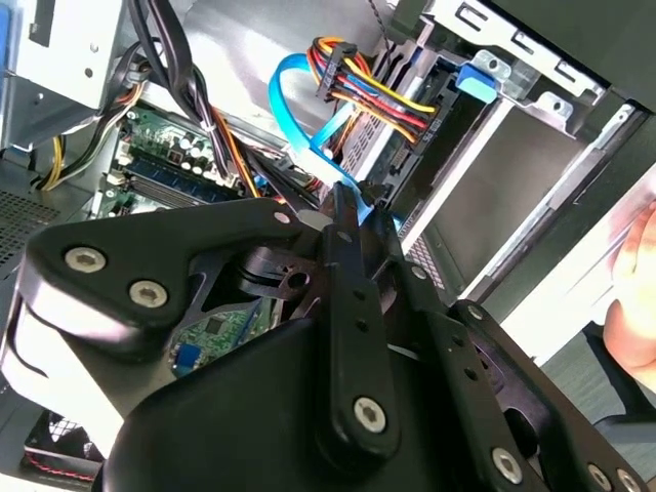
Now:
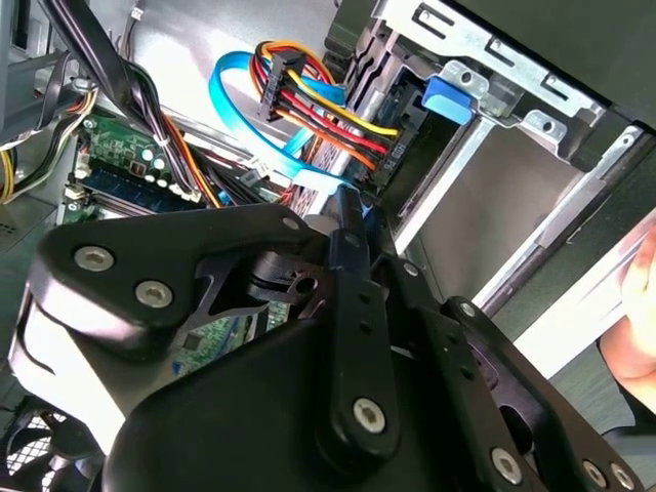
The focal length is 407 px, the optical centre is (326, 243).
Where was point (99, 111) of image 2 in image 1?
[142, 103]
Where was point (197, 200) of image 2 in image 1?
[230, 185]
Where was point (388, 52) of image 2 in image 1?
[421, 47]
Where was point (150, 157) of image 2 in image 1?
[187, 146]
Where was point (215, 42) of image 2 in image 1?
[249, 41]
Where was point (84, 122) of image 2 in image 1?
[128, 113]
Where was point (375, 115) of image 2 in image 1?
[414, 97]
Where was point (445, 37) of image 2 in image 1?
[480, 30]
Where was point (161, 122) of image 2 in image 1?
[209, 110]
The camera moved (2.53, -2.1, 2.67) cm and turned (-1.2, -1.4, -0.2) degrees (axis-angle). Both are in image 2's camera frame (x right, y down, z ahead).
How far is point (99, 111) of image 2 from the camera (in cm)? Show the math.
Match in image 1: (142, 103)
Lens distortion: small
Corrected for the turn = (142, 103) rotated by (1.2, 1.4, 0.2) degrees = (153, 94)
Shift in x = 153 − 99 = 54 px
Pixels from centre = 153 − 326 = -173 px
Depth = (focal length × move right − pixels from centre × move ahead) / shift = (407 × 2.53 − (-173) × 2.67) / 54 = (1029.71 − (-461.91)) / 54 = 1491.62 / 54 = 27.6 cm
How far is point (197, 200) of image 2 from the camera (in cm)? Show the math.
Match in image 1: (230, 185)
Lens distortion: small
Corrected for the turn = (230, 185) rotated by (1.2, 1.4, 0.2) degrees = (240, 176)
Shift in x = 240 − 197 = 43 px
Pixels from centre = 240 − 326 = -86 px
Depth = (focal length × move right − pixels from centre × move ahead) / shift = (407 × 2.53 − (-86) × 2.67) / 43 = (1029.71 − (-229.62)) / 43 = 1259.33 / 43 = 29.3 cm
